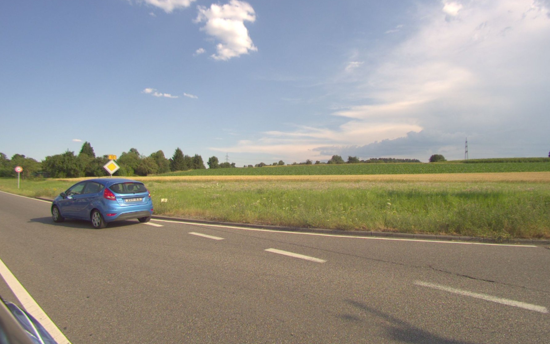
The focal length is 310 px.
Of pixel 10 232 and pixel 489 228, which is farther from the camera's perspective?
pixel 10 232

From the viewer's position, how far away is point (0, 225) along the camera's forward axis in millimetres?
9725

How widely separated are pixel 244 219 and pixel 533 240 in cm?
736

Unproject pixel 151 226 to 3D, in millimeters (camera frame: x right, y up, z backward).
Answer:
(-3784, -1607, -9358)

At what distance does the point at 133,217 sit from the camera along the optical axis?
831 cm

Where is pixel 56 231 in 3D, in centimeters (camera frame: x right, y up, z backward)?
(-610, -160, -857)

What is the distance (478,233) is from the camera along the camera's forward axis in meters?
7.43

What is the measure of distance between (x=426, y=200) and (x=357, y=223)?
444 cm

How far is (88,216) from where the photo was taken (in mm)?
8939

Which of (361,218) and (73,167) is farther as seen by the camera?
(73,167)

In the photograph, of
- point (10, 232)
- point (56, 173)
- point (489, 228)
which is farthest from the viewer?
point (56, 173)

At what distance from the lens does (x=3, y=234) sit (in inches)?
319

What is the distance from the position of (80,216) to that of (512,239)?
37.6ft

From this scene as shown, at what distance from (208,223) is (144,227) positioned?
1.88 metres

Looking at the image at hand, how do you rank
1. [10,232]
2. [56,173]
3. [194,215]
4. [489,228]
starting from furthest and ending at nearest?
[56,173] > [194,215] > [10,232] > [489,228]

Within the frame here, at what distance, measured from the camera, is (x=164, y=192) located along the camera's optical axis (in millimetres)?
9428

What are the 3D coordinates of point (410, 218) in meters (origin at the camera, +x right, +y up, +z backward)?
(3.76, -1.24, -8.49)

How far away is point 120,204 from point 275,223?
13.9ft

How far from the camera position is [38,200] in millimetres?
20323

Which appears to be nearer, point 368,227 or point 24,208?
point 368,227

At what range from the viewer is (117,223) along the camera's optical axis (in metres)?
8.24

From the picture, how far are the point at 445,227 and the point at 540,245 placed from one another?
75.8 inches

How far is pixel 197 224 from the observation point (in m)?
9.75
